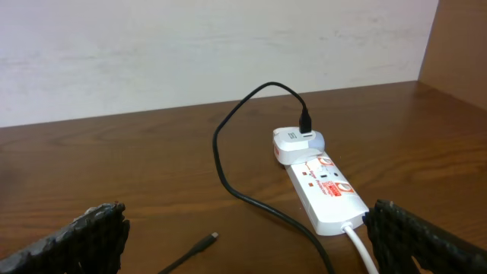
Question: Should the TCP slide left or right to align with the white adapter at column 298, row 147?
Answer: Right.

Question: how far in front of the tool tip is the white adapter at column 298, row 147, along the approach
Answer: 23.2 centimeters.

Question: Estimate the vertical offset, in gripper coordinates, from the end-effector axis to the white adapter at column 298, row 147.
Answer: Down: 8.5 centimeters.

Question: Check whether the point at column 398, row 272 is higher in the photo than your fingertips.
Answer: No.

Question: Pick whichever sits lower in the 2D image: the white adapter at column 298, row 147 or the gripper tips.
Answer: The gripper tips.

